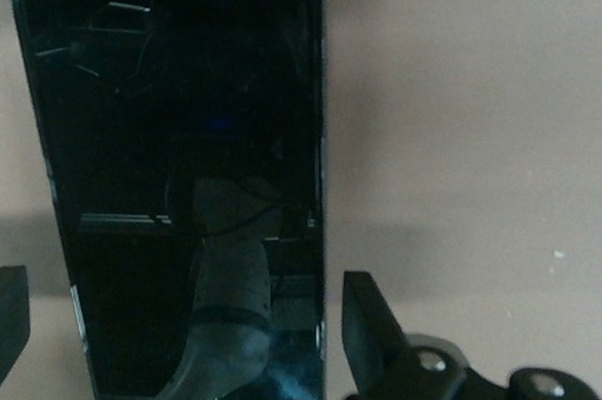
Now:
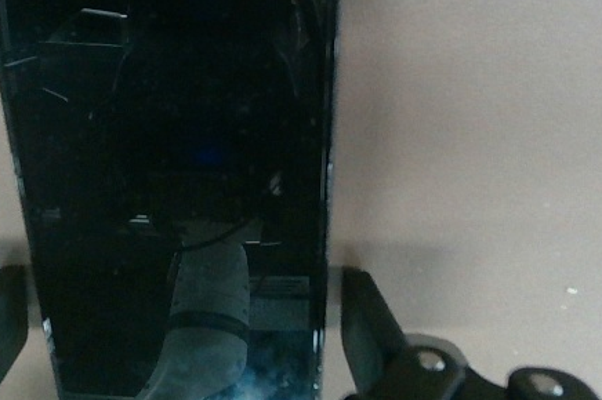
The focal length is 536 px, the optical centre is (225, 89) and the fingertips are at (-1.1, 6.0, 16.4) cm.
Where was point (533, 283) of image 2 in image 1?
[521, 248]
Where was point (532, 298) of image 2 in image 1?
[520, 263]
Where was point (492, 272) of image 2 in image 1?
[481, 238]
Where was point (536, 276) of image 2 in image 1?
[524, 241]
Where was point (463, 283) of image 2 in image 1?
[455, 249]
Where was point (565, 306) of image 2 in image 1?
[552, 270]
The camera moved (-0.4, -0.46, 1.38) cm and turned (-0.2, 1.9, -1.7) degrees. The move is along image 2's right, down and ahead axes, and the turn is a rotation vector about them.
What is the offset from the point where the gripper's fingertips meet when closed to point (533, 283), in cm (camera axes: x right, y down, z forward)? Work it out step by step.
Match in image 1: (521, 248)
Lens distortion: small
Corrected for the turn = (521, 248) rotated by (0.2, -1.9, 1.7) degrees = (493, 252)
Shift in x = 493 − 533 = -40 px
Pixels from centre = 493 − 225 = 268 px
Depth = (focal length × move right − pixels from centre × move ahead) / shift = (536 × (-0.4) − 268 × 1.38) / (-40) = (-214.4 − 369.84) / (-40) = -584.24 / (-40) = 14.6 cm
Right of the camera ≈ 8.5 cm
Down from the camera ≈ 5.4 cm
From the fingertips = (right, down, depth) − fingertips = (8.5, 5.4, 14.6) − (-1.1, 6.0, 16.4) = (9.6, -0.6, -1.8) cm
Would closing now pinch that exact spot? no
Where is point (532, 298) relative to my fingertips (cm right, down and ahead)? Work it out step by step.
Match in image 1: (520, 263)
Lens distortion: small
Corrected for the turn = (520, 263) rotated by (0.2, -1.9, 1.7) degrees = (492, 266)
Shift in x = 492 − 532 = -40 px
Pixels from centre = 492 − 225 = 267 px
Depth = (focal length × move right − pixels from centre × move ahead) / shift = (536 × (-0.4) − 267 × 1.38) / (-40) = (-214.4 − 368.46) / (-40) = -582.86 / (-40) = 14.6 cm
Right of the camera ≈ 8.5 cm
Down from the camera ≈ 5.8 cm
From the fingertips = (right, down, depth) − fingertips = (8.5, 5.8, 14.6) − (-1.1, 6.0, 16.4) = (9.6, -0.2, -1.8) cm
Would closing now pinch that exact spot? no
